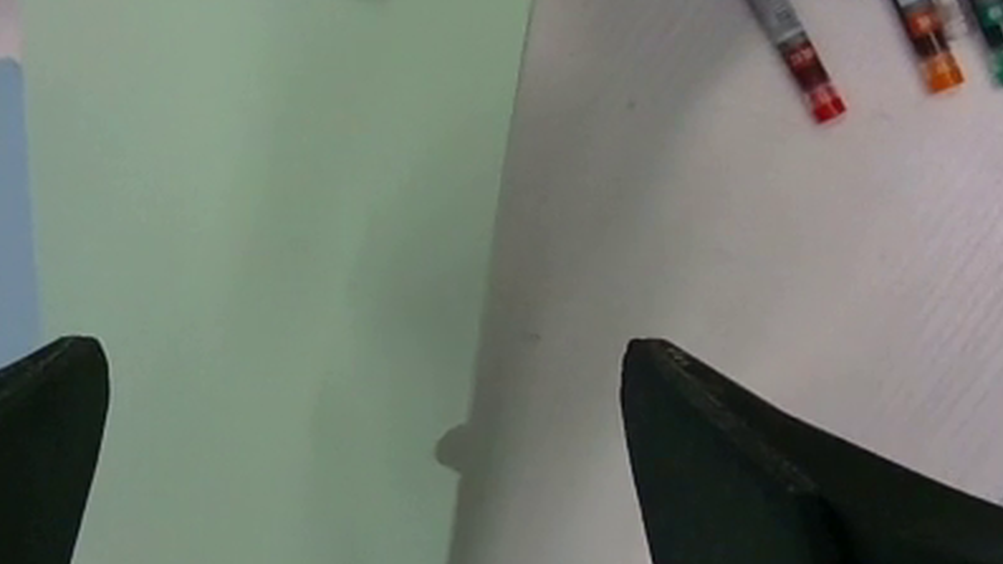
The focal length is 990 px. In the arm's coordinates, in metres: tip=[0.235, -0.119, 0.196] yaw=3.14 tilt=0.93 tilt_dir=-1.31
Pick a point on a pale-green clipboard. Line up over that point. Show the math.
Pale-green clipboard: pixel (266, 132)
Going straight down, the gripper lands at: (428, 338)
Offset right in the picture ≈ -0.042 m
Offset up in the picture ≈ 0.042 m
Picture right, in the arm's axes = (cos(yaw), sin(yaw)) = (cos(3.14), sin(3.14)) = (-1.000, 0.002)
Picture up, in the arm's axes = (-sin(yaw), cos(yaw)) = (-0.002, -1.000)
Move = offset right × picture right + offset up × picture up = -0.042 × (-1.000, 0.002) + 0.042 × (-0.002, -1.000) = (0.042, -0.042) m
Target = tip + move = (0.235, -0.119) + (0.042, -0.042) = (0.277, -0.161) m
Length of the move = √(0.042² + (-0.042)²) = 0.059 m
Lined up before moving (within 0.02 m)? 0.059 ≥ 0.02, so no
